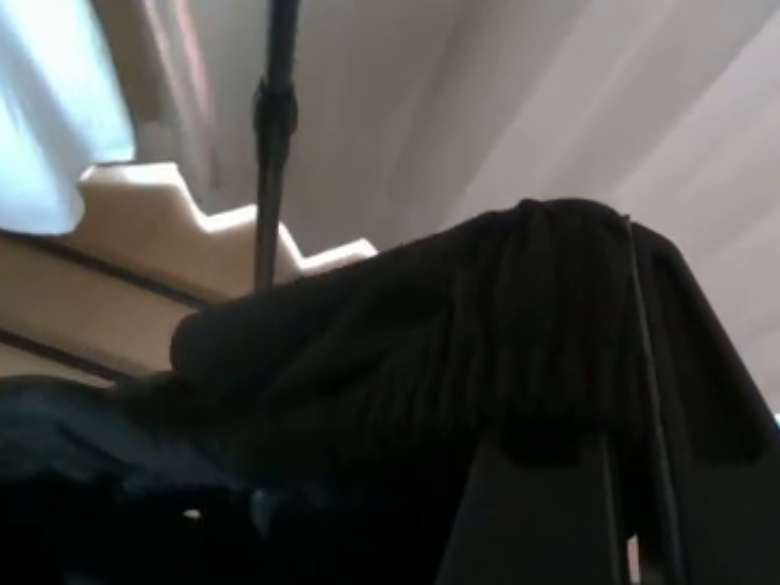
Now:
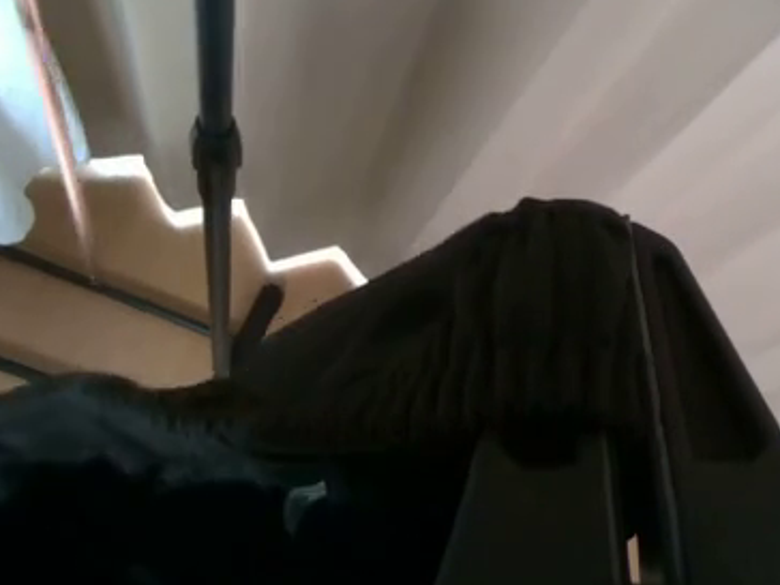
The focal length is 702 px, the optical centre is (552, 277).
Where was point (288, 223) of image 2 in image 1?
[319, 220]
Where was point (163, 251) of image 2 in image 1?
[196, 253]
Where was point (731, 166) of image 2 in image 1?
[742, 141]
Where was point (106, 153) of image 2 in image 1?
[145, 158]
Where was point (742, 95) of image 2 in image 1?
[750, 71]
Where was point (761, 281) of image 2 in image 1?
[774, 258]
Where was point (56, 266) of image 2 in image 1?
[99, 266]
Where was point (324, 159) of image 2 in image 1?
[353, 155]
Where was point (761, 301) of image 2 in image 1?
[774, 278]
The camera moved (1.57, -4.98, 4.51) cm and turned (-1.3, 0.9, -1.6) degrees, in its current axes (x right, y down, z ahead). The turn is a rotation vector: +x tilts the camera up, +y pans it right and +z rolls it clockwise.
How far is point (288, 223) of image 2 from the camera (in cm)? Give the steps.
Match in image 1: (319, 220)
Lens distortion: small
Corrected for the turn = (319, 220) rotated by (1.3, -0.9, 1.6) degrees = (308, 197)
Parallax in y = 197 - 223 = -26 px
Pixels from centre = 197 - 277 = -80 px
Depth = (focal length * move down - pixels from centre * move ahead) / parallax = (702 * (-4.98) - (-80) * 4.51) / (-26) = (-3495.96 - (-360.8)) / (-26) = -3135.16 / (-26) = 120.6 cm
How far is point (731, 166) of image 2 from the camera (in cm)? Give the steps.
Match in image 1: (742, 141)
Lens distortion: small
Corrected for the turn = (742, 141) rotated by (1.3, -0.9, 1.6) degrees = (735, 130)
Parallax in y = 130 - 166 = -36 px
Pixels from centre = 130 - 277 = -147 px
Depth = (focal length * move down - pixels from centre * move ahead) / parallax = (702 * (-4.98) - (-147) * 4.51) / (-36) = (-3495.96 - (-662.97)) / (-36) = -2832.99 / (-36) = 78.7 cm
